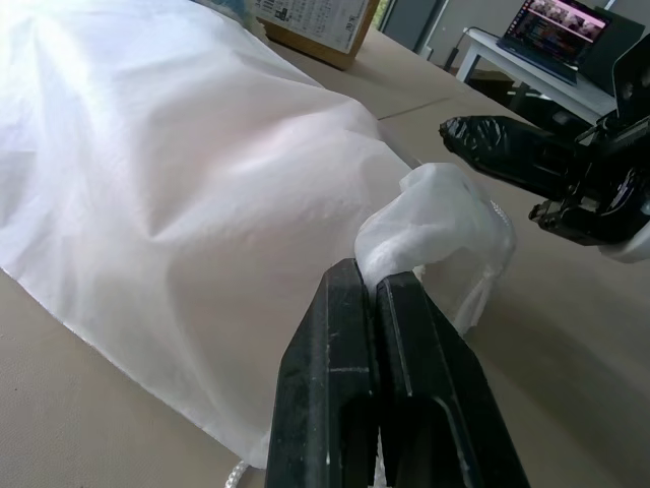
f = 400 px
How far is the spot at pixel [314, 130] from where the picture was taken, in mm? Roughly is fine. about 134 millimetres
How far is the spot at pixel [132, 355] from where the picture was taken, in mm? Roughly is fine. about 119 millimetres
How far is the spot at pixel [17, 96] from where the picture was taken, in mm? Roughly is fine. about 155 millimetres
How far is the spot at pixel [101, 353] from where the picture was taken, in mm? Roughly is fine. about 123 millimetres
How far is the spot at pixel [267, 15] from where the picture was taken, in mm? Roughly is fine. about 389 millimetres
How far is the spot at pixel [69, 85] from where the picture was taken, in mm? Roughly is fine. about 143 millimetres
